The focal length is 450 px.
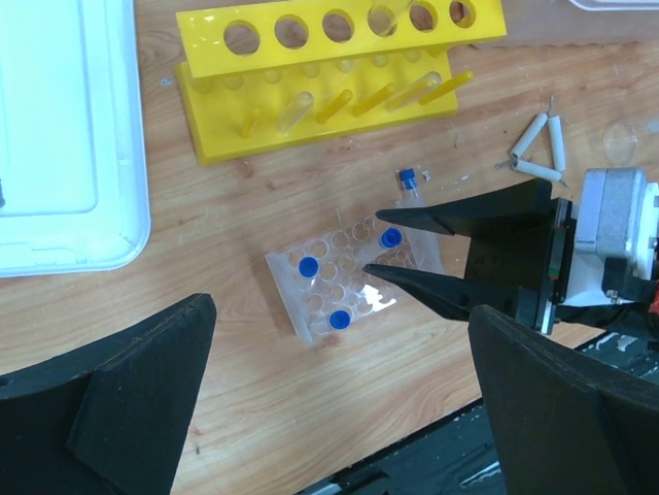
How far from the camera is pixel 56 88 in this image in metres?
0.32

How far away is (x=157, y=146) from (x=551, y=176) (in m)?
0.37

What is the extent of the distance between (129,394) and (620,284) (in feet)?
0.68

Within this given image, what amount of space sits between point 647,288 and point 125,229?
32.9 centimetres

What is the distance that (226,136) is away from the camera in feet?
1.13

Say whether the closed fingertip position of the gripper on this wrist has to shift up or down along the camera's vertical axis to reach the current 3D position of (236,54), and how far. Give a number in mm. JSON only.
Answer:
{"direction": "up", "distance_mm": 142}

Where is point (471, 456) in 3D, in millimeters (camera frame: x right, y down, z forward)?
(140, 207, 432)

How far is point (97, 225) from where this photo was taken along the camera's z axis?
1.072ft

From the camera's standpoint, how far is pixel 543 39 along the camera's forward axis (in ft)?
1.34

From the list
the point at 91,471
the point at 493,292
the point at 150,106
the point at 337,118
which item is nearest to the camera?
the point at 91,471

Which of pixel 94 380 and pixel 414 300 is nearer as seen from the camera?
pixel 94 380

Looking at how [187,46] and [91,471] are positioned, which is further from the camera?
[187,46]

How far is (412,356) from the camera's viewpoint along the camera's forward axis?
0.41m

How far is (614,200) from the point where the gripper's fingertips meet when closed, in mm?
144

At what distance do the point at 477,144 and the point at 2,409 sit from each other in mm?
427

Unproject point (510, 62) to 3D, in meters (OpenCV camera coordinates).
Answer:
(0.178, -0.182, 0.433)

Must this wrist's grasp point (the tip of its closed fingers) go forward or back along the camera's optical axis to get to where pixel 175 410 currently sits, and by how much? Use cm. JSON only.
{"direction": "back", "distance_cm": 3.0}

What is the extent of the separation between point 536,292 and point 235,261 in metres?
0.23

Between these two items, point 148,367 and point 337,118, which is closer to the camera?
point 148,367

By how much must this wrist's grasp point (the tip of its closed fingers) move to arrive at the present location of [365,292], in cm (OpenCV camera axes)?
(2.7, 1.9, 23.4)

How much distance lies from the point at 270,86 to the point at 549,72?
0.958 feet

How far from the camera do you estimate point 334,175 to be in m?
0.39

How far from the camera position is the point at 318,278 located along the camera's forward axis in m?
0.37

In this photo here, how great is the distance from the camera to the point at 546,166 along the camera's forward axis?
44.9 centimetres

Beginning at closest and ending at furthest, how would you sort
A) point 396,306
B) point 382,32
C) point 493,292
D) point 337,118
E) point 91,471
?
point 91,471
point 493,292
point 382,32
point 337,118
point 396,306

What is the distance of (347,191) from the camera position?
38.9 cm

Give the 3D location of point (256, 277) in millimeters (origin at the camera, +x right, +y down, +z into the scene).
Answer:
(-60, 25, 369)
